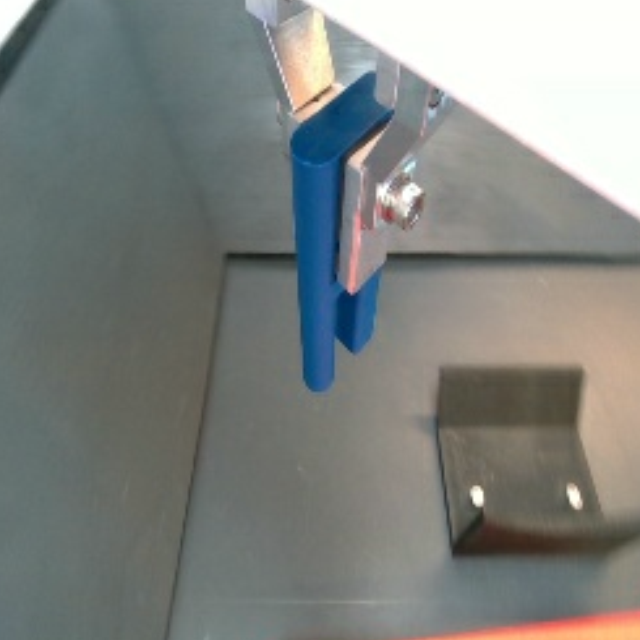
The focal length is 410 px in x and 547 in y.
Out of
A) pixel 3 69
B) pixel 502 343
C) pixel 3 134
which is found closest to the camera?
pixel 3 134

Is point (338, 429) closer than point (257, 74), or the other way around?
point (338, 429)

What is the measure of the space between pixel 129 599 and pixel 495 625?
25.5cm

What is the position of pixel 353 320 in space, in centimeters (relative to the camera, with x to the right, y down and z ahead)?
(1.5, 0.0, 18.5)

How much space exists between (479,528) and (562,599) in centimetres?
9.8

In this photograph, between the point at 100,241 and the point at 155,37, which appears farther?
the point at 155,37

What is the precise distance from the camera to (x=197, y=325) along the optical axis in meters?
0.378

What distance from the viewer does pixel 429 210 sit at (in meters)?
0.426

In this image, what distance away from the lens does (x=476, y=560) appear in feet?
1.015

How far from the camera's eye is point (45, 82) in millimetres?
324

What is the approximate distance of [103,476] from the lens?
276 mm

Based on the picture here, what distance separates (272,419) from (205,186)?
19.9cm

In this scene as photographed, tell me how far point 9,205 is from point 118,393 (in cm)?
12.3

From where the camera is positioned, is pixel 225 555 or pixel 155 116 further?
pixel 155 116

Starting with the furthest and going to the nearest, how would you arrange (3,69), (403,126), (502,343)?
(502,343) > (3,69) > (403,126)

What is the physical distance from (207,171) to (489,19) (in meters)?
0.391

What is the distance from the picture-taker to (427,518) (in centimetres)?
32.3

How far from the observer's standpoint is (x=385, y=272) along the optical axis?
0.434 metres

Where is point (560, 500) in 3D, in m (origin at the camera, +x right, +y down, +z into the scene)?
(0.189, 0.107, 0.322)

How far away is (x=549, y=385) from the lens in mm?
341

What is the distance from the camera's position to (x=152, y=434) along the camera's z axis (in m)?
0.313

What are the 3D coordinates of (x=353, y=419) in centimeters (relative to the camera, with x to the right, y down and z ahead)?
(3.0, 6.6, 36.1)

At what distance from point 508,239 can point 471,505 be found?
219 mm
